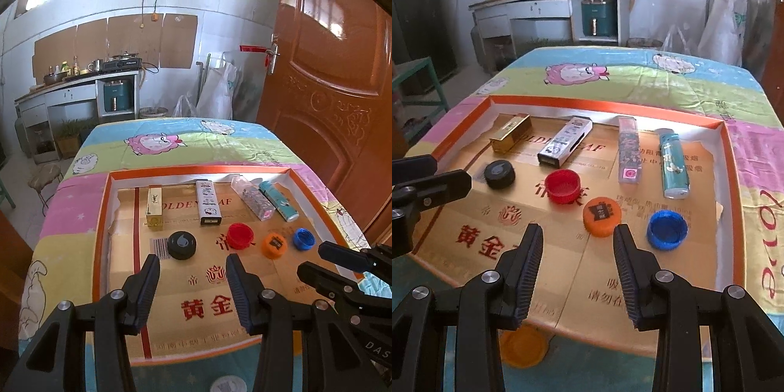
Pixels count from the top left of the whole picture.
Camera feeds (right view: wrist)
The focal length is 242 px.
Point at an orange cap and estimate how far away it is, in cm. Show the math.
Position in the image: (602, 211)
Opposite edges: (601, 196), (601, 237)
Size in the image = 237 - 196 = 41 px
Actual size ~ 3.2 cm
Distance from the camera = focal length * actual size / size in the image = 242 * 3.2 / 41 = 18.9 cm
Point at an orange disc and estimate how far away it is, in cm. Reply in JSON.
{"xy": [522, 346], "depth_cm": 12.1}
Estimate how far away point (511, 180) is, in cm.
22.1
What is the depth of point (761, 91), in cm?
35.1
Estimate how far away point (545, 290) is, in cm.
15.5
